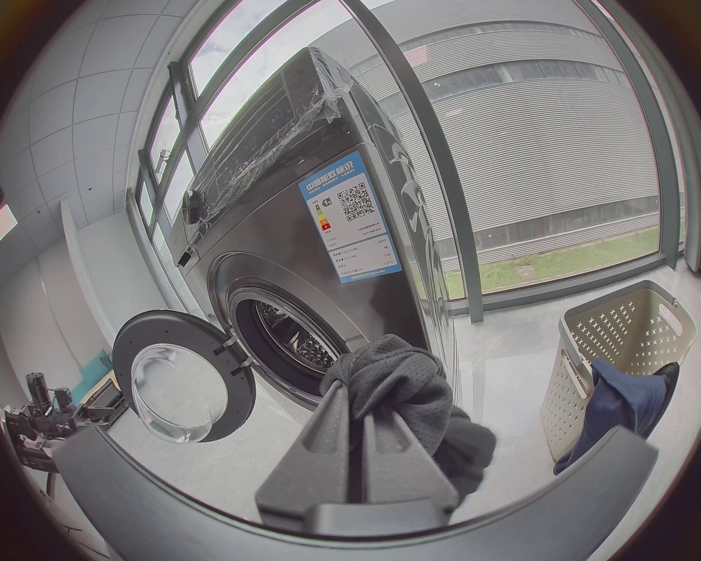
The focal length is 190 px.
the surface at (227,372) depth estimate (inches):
17
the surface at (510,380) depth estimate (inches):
19
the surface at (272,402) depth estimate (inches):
34
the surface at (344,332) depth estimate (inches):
10
